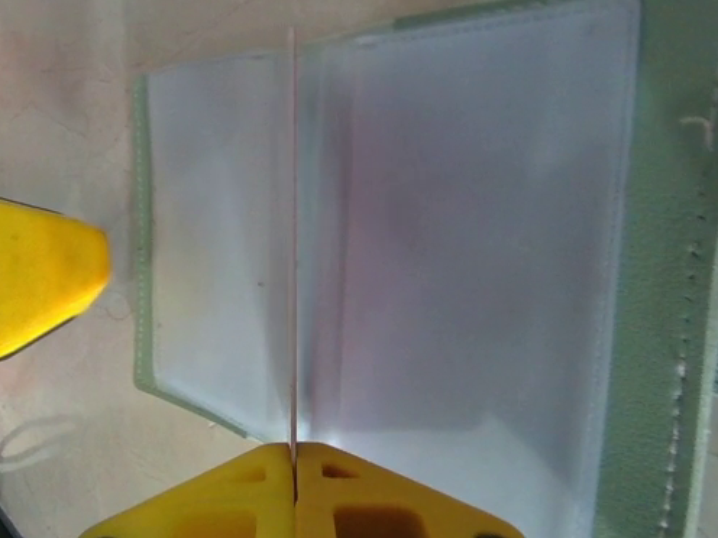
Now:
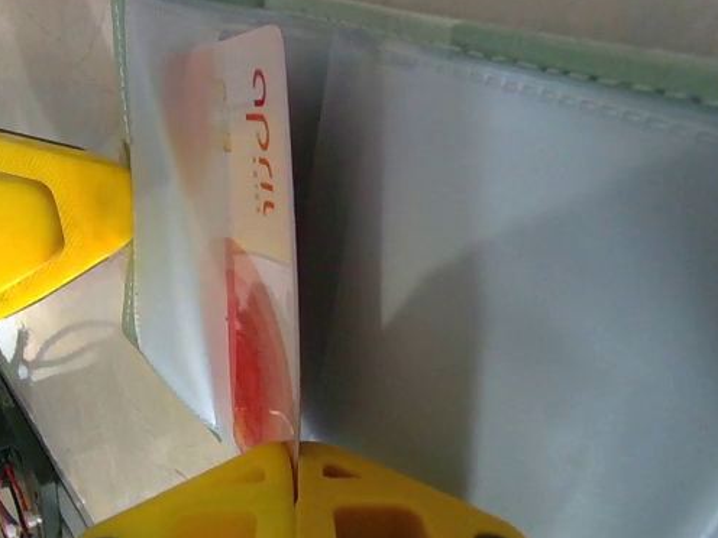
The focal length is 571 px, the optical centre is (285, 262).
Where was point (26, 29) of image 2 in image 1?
[45, 129]
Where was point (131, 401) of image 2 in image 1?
[135, 452]
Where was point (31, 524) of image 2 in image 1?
out of view
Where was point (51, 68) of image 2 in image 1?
[70, 159]
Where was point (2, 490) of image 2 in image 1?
out of view
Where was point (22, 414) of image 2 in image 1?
out of view
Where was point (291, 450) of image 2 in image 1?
on the gripper
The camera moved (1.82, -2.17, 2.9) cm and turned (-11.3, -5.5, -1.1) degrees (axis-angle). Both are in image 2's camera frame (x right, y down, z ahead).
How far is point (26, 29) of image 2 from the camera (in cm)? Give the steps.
Match in image 1: (45, 129)
Lens distortion: small
Without the rotation = (45, 129) rotated by (11.3, 5.5, 1.1) degrees = (97, 6)
Shift in x = 97 - 26 = 71 px
Pixels from centre = 97 - 285 = -188 px
Depth = (focal length * move right - pixels from centre * move ahead) / shift = (571 * 1.82 - (-188) * 2.9) / 71 = (1039.22 - (-545.2)) / 71 = 1584.42 / 71 = 22.3 cm
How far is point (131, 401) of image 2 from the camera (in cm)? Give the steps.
Match in image 1: (135, 452)
Lens distortion: small
Without the rotation = (135, 452) rotated by (11.3, 5.5, 1.1) degrees = (195, 328)
Shift in y = 328 - 401 = -73 px
Pixels from centre = 328 - 262 = 66 px
Depth = (focal length * move down - pixels from centre * move ahead) / shift = (571 * (-2.17) - 66 * 2.9) / (-73) = (-1239.07 - 191.4) / (-73) = -1430.47 / (-73) = 19.6 cm
